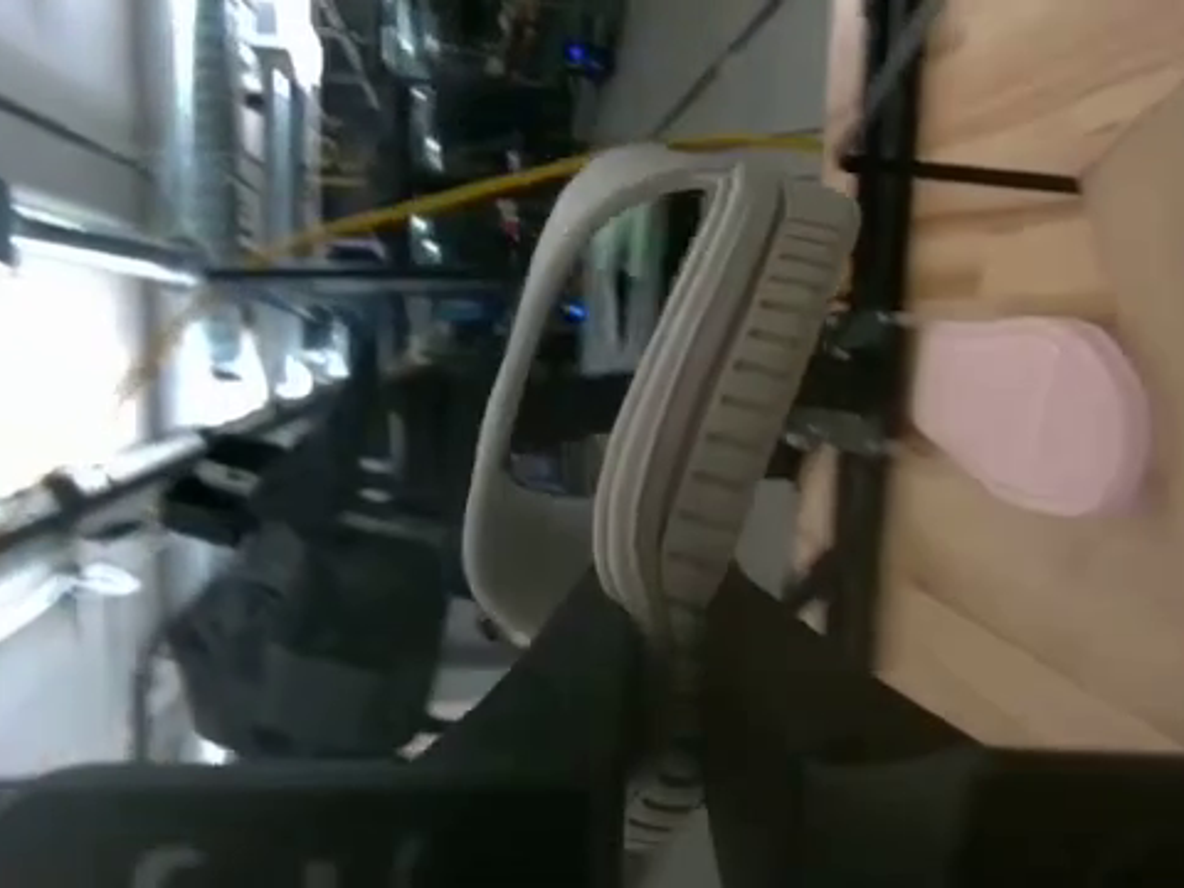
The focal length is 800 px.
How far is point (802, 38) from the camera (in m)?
3.154
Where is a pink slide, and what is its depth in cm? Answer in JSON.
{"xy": [1029, 405], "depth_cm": 42.7}
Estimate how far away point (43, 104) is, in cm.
327.4
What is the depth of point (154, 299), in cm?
407.3
